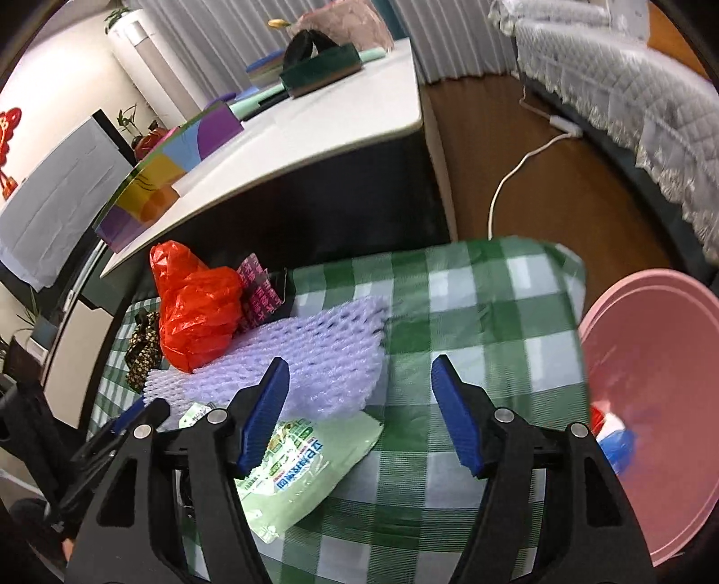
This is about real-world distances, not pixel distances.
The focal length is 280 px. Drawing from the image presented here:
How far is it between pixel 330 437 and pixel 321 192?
0.15m

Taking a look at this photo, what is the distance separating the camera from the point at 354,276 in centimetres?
21.8

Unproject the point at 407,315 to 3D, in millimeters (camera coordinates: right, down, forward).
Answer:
(32, 14, 181)

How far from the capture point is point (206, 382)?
155mm

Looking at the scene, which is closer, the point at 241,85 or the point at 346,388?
the point at 346,388

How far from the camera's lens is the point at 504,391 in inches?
5.02

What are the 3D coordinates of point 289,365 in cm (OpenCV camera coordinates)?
(-4.2, 4.2, 16.1)

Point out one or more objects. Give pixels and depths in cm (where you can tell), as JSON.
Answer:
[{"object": "green wrapper", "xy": [297, 467], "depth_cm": 12.9}, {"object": "foam net", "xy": [315, 360]}, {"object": "red bag", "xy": [198, 310], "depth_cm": 16.5}, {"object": "pink bin", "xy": [661, 404]}, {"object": "pink packet", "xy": [259, 292], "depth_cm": 20.8}]

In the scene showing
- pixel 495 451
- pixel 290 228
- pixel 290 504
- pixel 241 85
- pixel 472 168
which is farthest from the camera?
pixel 241 85

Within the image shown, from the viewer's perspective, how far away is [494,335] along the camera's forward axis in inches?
5.80

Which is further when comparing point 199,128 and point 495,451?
point 199,128

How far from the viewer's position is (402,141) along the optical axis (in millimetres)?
135

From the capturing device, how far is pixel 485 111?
952 millimetres

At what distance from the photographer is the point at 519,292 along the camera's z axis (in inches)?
6.09

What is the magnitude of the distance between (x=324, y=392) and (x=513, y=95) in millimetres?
1595

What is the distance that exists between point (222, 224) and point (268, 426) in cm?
18.4

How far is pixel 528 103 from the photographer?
867 millimetres

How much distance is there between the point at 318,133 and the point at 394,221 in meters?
0.09
